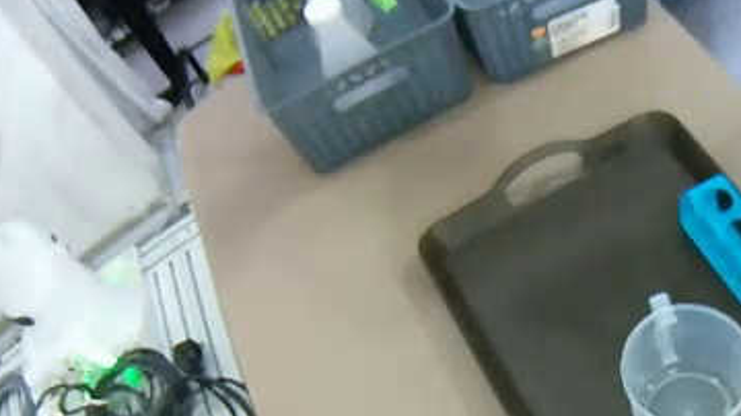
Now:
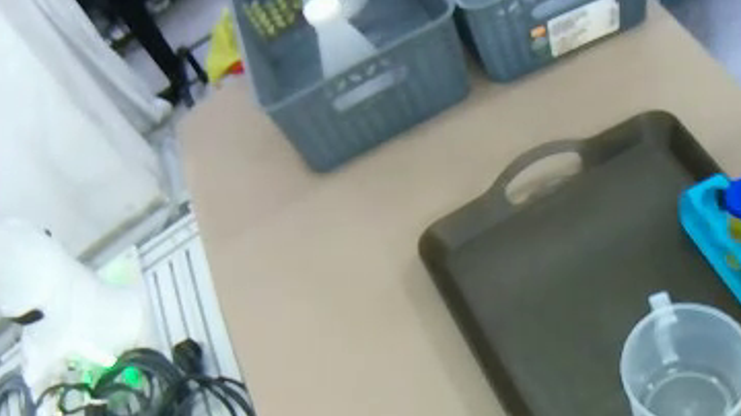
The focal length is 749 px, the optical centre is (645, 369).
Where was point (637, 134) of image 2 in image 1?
[637, 135]
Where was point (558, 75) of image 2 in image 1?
[559, 75]
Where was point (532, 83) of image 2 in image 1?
[532, 84]
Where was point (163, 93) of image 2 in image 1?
[164, 94]
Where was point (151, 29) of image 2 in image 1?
[152, 30]
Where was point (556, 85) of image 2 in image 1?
[557, 86]
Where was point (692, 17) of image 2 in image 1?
[693, 18]
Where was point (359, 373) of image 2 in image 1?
[359, 374]
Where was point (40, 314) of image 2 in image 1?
[40, 314]
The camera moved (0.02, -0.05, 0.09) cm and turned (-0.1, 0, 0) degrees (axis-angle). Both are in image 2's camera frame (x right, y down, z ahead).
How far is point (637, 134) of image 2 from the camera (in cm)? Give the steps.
In image 1: (637, 135)
Lens distortion: small
Corrected for the turn = (637, 135) rotated by (0.1, 0, 0) degrees = (637, 134)
Parallax in x = 637 - 637 = 0 px, too small to triangulate
Estimated depth ~ 73.2 cm
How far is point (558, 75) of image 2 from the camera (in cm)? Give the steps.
In image 1: (559, 75)
Lens distortion: too large to triangulate
Estimated depth ~ 78.7 cm
